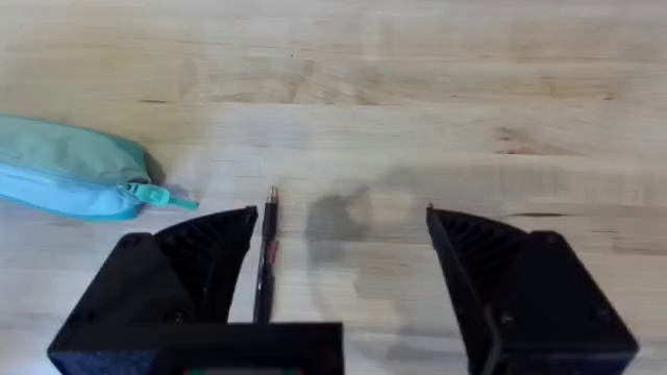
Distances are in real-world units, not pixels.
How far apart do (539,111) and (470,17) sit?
118 millimetres

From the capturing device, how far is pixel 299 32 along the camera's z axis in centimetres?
39.8

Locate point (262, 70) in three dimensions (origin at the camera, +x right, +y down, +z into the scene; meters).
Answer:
(-0.079, -0.117, 0.399)

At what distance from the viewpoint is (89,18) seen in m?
0.416

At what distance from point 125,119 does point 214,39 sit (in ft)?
0.419

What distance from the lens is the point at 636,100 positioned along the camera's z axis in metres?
0.368

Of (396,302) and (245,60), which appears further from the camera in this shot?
(245,60)

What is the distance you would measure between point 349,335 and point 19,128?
359 millimetres

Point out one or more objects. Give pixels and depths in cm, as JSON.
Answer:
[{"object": "bag", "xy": [72, 178], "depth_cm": 31.8}, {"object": "pen", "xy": [265, 259], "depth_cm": 38.2}]

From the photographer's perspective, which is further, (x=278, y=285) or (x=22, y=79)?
(x=22, y=79)

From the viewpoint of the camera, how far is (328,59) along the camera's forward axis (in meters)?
0.394

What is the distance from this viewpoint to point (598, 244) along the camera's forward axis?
36.3cm

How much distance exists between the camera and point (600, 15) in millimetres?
376

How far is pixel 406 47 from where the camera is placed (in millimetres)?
389

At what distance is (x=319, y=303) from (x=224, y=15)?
0.317 meters

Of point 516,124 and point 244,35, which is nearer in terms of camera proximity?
point 516,124

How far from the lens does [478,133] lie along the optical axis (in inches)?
14.89

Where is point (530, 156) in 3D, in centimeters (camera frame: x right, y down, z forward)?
(18.9, -2.5, 37.3)
